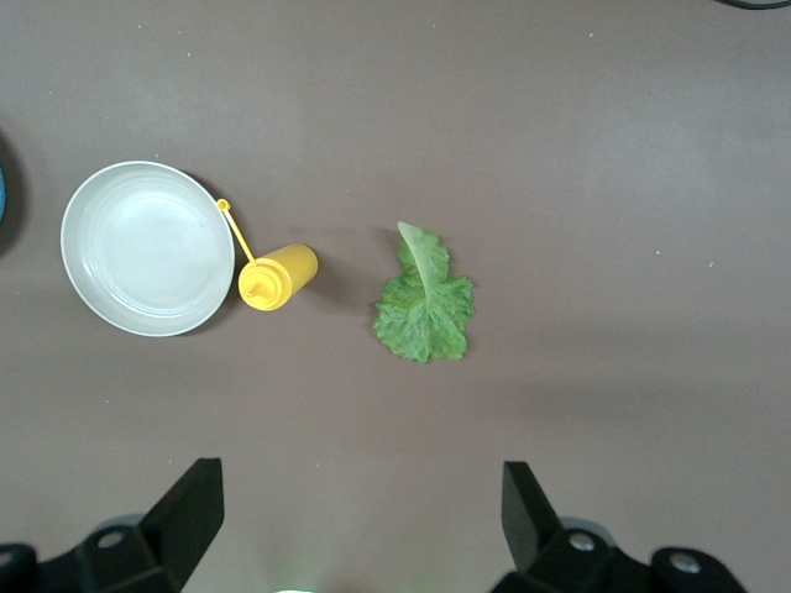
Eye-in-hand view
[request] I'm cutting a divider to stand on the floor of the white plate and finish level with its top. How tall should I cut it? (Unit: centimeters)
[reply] 1.9
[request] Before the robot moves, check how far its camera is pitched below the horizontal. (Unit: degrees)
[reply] 79
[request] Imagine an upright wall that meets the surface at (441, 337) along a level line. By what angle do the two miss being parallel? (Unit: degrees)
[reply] 77
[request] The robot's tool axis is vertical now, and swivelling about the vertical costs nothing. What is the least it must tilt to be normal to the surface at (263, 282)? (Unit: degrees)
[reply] 9
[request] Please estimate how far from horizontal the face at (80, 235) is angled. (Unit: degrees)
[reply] 32
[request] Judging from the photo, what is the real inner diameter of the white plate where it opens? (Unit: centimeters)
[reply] 18.4
